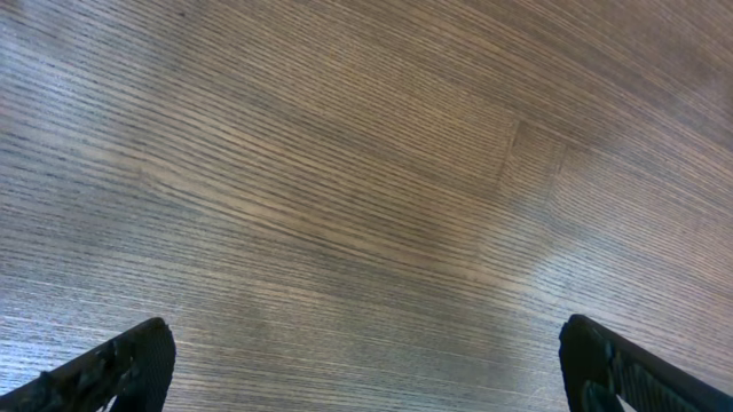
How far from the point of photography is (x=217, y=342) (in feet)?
0.53

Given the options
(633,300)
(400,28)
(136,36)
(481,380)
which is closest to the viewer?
(136,36)

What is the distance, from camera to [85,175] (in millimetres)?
144

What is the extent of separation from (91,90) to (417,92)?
141 millimetres

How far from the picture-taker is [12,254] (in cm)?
13.8

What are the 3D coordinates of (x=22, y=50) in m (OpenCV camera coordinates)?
(-0.129, -0.058, 0.137)

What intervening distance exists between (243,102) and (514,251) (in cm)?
16.2

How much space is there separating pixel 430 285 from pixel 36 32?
0.647 feet

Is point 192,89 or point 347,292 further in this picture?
point 347,292

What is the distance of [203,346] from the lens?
0.524ft

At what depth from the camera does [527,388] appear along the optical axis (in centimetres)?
21.6

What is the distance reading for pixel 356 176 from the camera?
17.9 centimetres

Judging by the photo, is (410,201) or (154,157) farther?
(410,201)

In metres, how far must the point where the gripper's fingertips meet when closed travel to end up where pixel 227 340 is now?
0.10

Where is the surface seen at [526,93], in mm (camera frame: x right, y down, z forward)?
(89, -64, 209)

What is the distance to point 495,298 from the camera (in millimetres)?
207

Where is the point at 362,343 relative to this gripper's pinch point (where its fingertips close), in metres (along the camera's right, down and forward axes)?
(-0.002, 0.034, 0.087)

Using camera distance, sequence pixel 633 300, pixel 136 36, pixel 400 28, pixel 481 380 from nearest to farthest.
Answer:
pixel 136 36 → pixel 400 28 → pixel 481 380 → pixel 633 300

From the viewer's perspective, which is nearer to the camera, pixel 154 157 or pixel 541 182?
pixel 154 157

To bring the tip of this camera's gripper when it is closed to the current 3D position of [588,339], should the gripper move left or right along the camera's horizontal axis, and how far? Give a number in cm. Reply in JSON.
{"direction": "right", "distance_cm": 4.7}

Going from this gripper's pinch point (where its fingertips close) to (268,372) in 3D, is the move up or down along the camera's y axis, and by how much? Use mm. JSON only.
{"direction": "down", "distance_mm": 42}

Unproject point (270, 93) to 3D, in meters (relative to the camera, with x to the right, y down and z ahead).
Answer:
(-0.044, -0.051, 0.166)

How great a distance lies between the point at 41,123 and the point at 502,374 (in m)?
0.25

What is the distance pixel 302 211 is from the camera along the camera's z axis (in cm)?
17.2

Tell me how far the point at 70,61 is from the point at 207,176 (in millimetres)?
66

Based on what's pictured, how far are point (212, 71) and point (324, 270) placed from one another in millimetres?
101

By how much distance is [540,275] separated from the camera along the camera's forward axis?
0.22 meters
